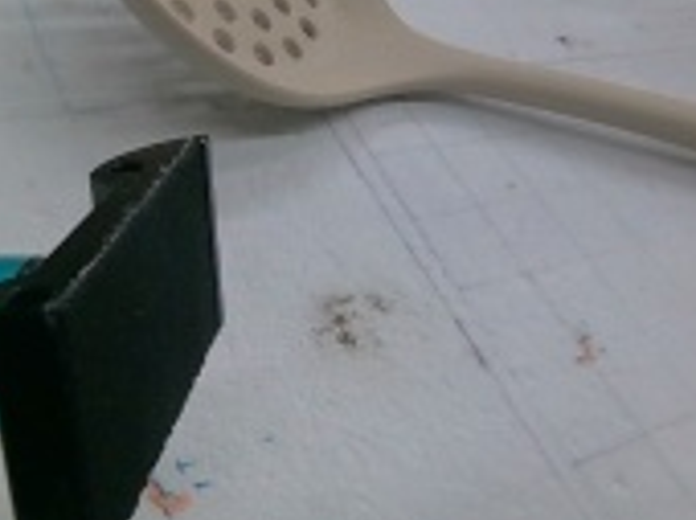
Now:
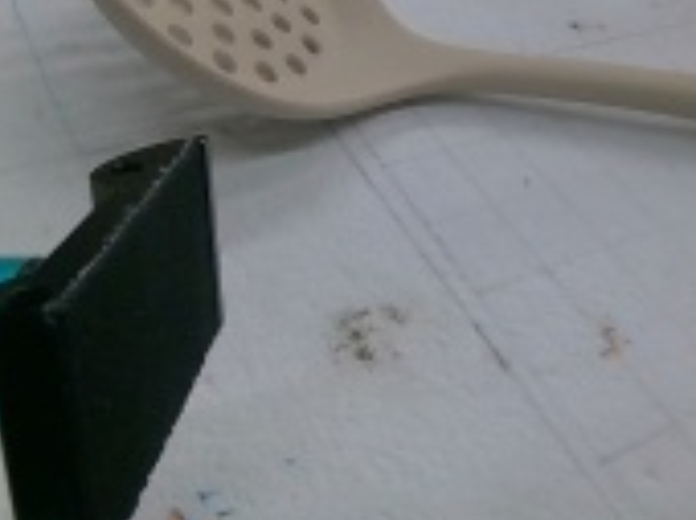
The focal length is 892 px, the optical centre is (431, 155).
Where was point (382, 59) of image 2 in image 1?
[378, 51]
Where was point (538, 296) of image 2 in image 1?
[518, 299]
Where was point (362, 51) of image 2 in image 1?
[359, 41]
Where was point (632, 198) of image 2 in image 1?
[611, 213]
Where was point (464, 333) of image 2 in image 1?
[446, 328]
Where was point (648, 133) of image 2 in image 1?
[629, 151]
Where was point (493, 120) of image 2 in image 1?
[481, 123]
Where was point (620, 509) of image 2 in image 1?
[589, 512]
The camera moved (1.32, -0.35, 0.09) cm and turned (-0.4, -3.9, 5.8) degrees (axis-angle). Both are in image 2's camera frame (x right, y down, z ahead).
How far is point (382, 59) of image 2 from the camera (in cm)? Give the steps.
Same point in image 1: (378, 51)
Lens distortion: small
Without the rotation = (378, 51) rotated by (0.4, 3.9, -5.8) degrees = (428, 48)
Parallax in x = 428 - 382 = 46 px
Pixels from centre = 428 - 431 = -3 px
Depth = (focal length * move right - pixels from centre * move ahead) / parallax = (892 * 1.32 - (-3) * 0.09) / 46 = (1177.44 - (-0.27)) / 46 = 1177.71 / 46 = 25.6 cm
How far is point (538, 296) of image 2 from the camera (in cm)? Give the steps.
Same point in image 1: (518, 299)
Lens distortion: small
Without the rotation = (518, 299) rotated by (0.4, 3.9, -5.8) degrees = (594, 281)
Parallax in x = 594 - 538 = 56 px
Pixels from centre = 594 - 431 = 163 px
Depth = (focal length * move right - pixels from centre * move ahead) / parallax = (892 * 1.32 - 163 * 0.09) / 56 = (1177.44 - 14.67) / 56 = 1162.77 / 56 = 20.8 cm
